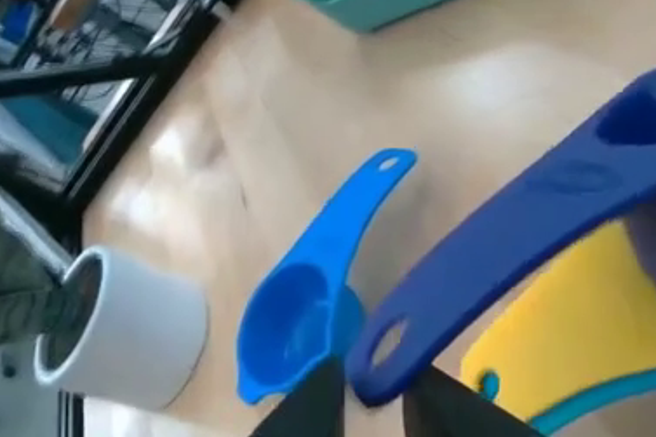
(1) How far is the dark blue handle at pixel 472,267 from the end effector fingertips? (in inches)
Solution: Distance is 1.1 inches.
